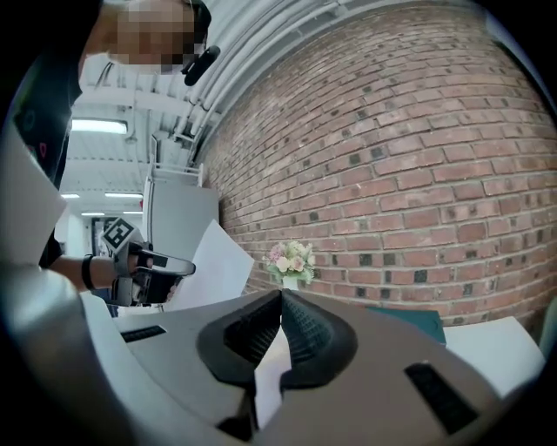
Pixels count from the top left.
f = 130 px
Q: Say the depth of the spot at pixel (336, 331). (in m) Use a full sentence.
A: The distance between the lens and the spot at pixel (336, 331) is 0.050 m.
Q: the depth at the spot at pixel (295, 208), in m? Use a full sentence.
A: Measured from the camera, the spot at pixel (295, 208) is 0.599 m away.
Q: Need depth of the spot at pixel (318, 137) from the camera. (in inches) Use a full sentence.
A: The distance between the lens and the spot at pixel (318, 137) is 20.0 in.
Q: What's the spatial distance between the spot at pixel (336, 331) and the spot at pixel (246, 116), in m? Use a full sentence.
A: The actual distance between the spot at pixel (336, 331) and the spot at pixel (246, 116) is close to 1.358 m.
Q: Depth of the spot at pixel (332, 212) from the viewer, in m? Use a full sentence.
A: Relative to the camera, the spot at pixel (332, 212) sits at a depth of 0.483 m.
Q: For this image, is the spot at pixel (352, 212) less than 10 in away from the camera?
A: no
